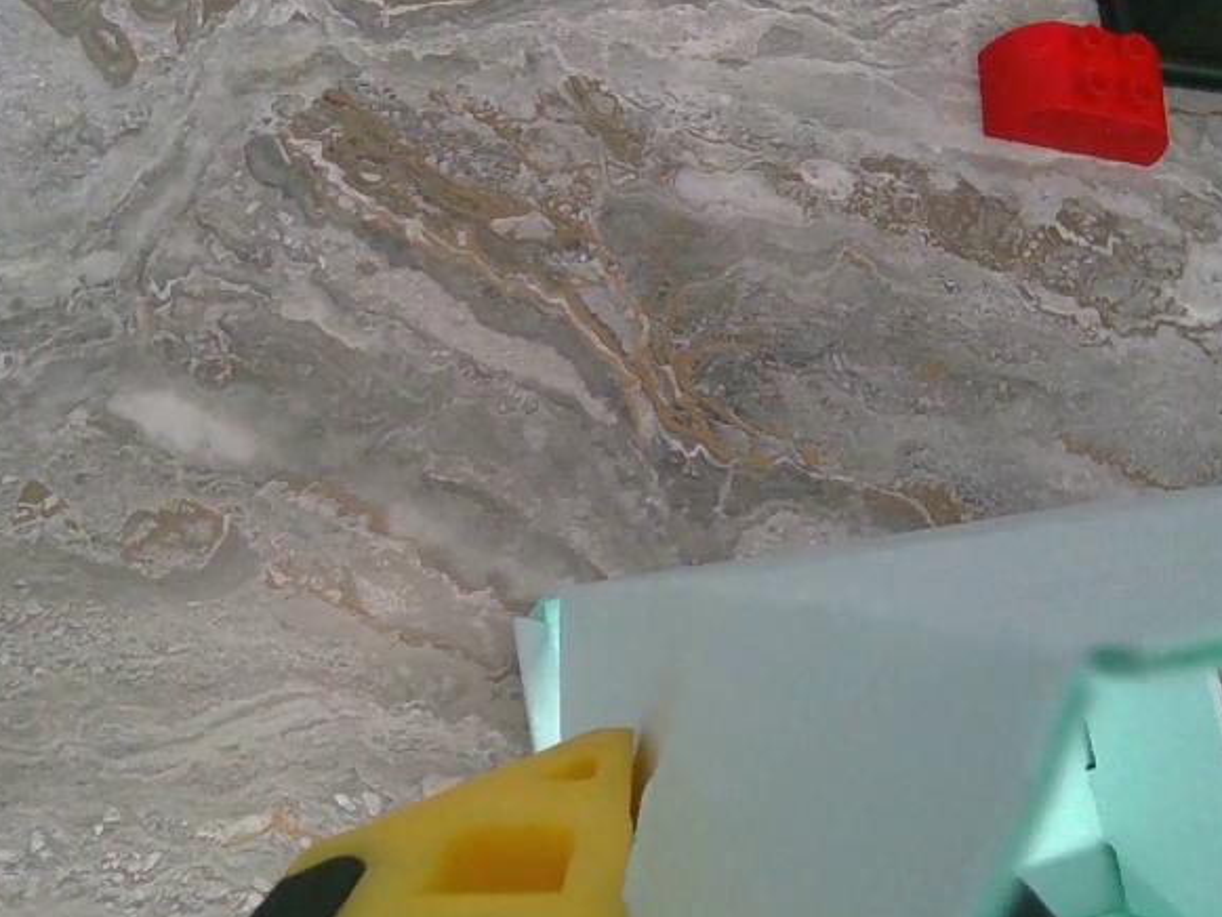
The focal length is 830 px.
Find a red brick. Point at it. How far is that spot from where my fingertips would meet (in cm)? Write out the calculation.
Where the fingertips would meet: pixel (646, 776), depth ~ 9.3 cm
Red brick: pixel (1073, 93), depth ~ 25.2 cm
Forward = object depth - fingertip depth = 25.2 - 9.3 = 15.9 cm
Right of the fingertips ~ 13.4 cm
Down from the fingertips ~ -15.0 cm
Straight-line distance = sqrt(forward**2 + right**2 + down**2) = sqrt(15.9**2 + 13.4**2 + (-15.0)**2) = 25.6 cm
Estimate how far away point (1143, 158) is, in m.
0.274
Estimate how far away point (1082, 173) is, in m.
0.270
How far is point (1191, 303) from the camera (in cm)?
26.9
